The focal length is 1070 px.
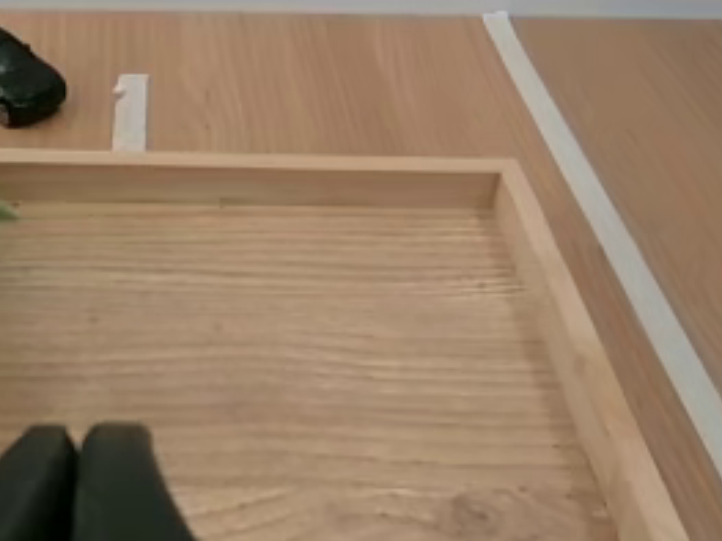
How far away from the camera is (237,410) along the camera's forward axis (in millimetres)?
287

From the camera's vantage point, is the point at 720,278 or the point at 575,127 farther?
the point at 575,127

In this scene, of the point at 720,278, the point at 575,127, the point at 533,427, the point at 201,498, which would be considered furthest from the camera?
the point at 575,127

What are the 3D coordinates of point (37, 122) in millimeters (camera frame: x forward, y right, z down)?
(394, -124, -57)

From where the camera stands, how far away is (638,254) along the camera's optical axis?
0.373 m

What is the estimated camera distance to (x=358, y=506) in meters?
0.268

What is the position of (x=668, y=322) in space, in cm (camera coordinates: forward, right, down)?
(34.7, 9.3, 1.5)

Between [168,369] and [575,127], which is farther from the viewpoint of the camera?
[575,127]

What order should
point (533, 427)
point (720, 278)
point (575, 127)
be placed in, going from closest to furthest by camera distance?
point (533, 427) < point (720, 278) < point (575, 127)

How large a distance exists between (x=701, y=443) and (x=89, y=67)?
10.62 inches

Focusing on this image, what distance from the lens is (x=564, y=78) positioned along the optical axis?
1.514 feet

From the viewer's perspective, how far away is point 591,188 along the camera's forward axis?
39.9cm

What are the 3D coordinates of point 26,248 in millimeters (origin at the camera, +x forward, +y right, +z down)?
(326, -105, -7)

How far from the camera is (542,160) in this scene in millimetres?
410

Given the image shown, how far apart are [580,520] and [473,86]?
0.221 meters

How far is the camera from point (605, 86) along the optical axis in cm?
45.8

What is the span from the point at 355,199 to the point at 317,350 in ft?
0.226

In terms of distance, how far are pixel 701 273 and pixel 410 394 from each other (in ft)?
0.408

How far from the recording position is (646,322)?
1.135ft

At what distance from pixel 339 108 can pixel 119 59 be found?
9.7 centimetres

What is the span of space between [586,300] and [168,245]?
0.132 m

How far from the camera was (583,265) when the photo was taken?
364mm

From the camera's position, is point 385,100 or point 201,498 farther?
point 385,100
